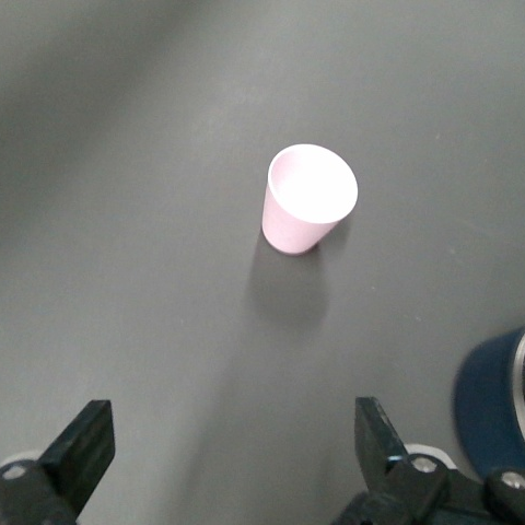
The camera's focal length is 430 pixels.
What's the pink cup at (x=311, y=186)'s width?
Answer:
Around 9.5 cm
